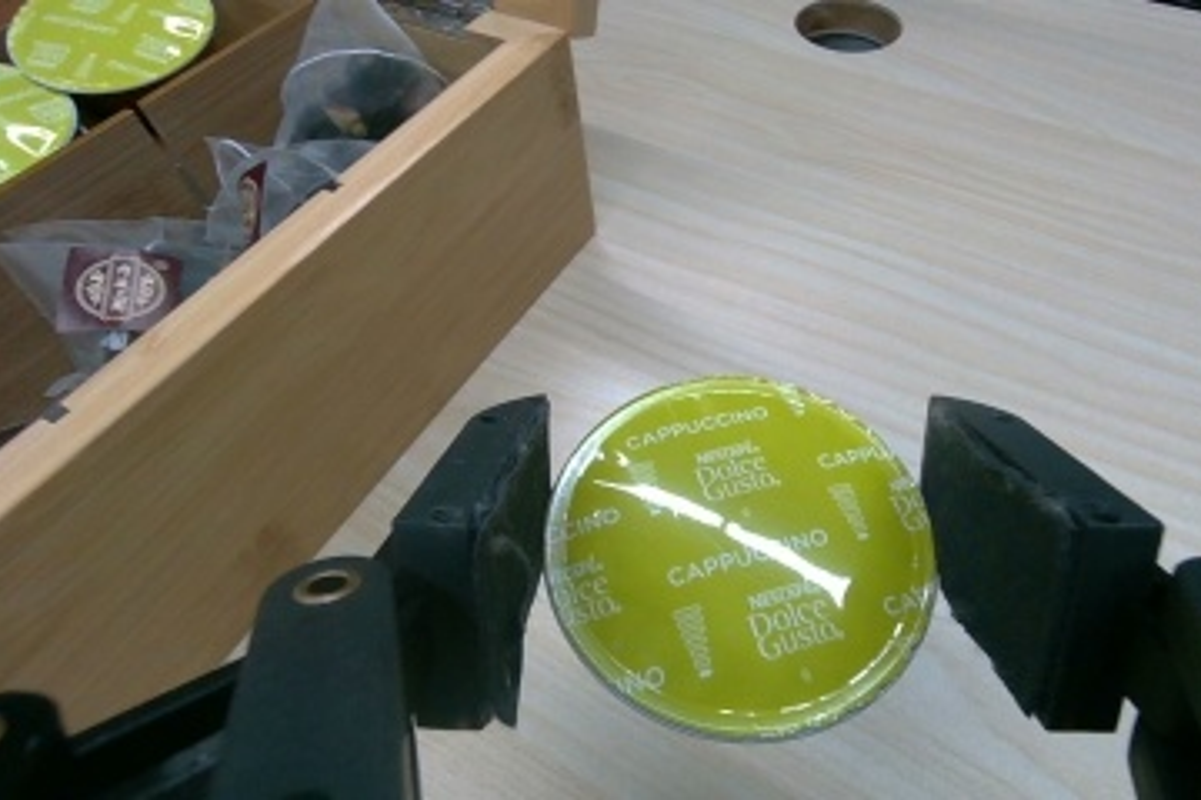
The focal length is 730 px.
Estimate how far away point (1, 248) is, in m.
0.146
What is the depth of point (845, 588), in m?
0.078
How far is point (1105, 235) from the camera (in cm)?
25.5
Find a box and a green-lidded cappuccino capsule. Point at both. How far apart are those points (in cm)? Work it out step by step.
Box: at (185, 478), depth ~ 14.6 cm
Green-lidded cappuccino capsule: at (738, 545), depth ~ 8.0 cm
Gap across the image ~ 10.6 cm
Depth gap = 14.6 - 8.0 = 6.6 cm
Total distance = sqrt(gap across the image**2 + depth gap**2) = sqrt(10.6**2 + 6.6**2) = 12.5 cm
